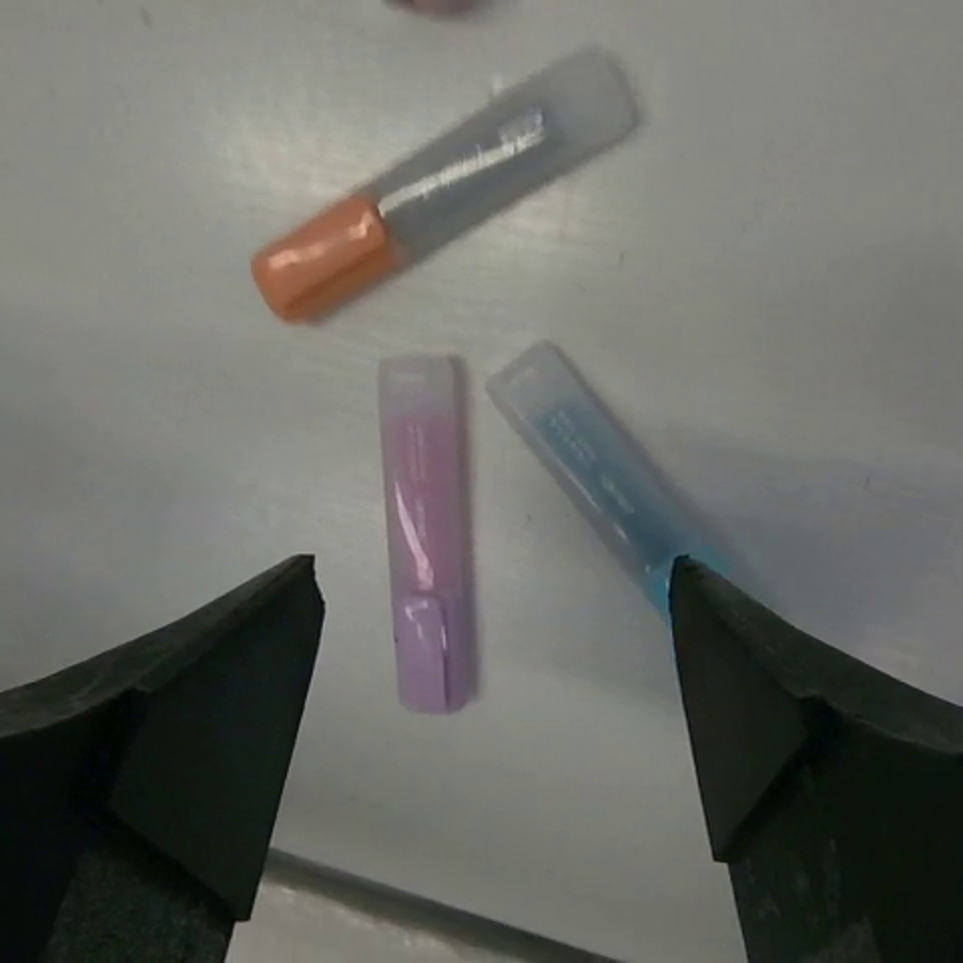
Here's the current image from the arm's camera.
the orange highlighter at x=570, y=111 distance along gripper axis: 12.4cm.
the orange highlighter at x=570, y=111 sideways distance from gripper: 1.7cm right.
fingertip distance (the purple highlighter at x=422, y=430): 10.3cm.
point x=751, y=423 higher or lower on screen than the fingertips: Higher.
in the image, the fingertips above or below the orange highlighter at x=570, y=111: Below.
